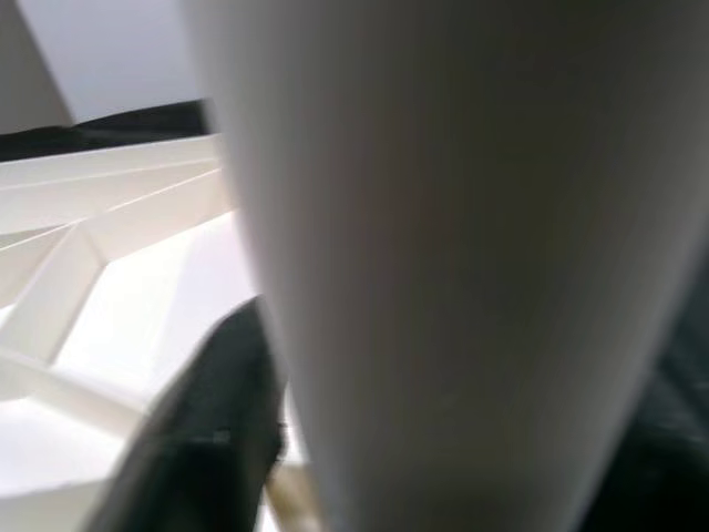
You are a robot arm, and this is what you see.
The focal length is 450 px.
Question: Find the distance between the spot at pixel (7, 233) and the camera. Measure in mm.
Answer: ~271 millimeters

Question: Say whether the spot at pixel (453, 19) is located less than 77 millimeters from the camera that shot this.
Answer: yes

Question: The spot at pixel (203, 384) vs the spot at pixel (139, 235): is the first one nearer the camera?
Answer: yes

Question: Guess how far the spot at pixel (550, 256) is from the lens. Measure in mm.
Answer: ~51 millimeters

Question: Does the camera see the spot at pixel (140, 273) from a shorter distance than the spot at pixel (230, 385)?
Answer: no

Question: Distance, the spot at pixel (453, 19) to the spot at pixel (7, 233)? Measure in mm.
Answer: ~321 millimeters

